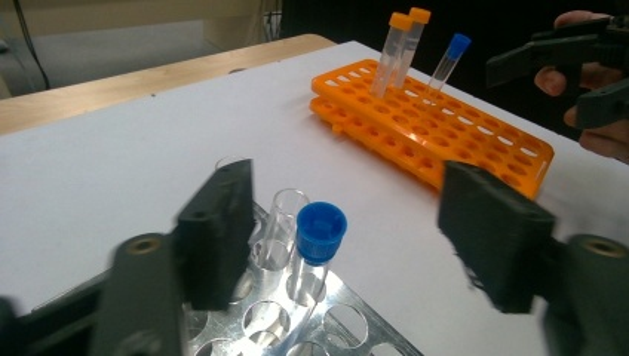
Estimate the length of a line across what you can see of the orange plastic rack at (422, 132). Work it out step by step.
Physical size ≈ 24.1 cm
Edges: (313, 79), (538, 187)
Size in the image = √((538 − 313)² + (187 − 79)²) = 250 px
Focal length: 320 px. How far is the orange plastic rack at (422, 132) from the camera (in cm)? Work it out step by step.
Distance from the camera = focal length × physical size / size in the image = 320 × 24.1 / 250 = 30.8 cm
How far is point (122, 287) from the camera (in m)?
0.056
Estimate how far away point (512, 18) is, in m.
0.890
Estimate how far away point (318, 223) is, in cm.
9.9
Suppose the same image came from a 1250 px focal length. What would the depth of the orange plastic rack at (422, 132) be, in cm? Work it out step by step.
Distance from the camera = focal length × physical size / size in the image = 1250 × 24.1 / 250 = 120.5 cm
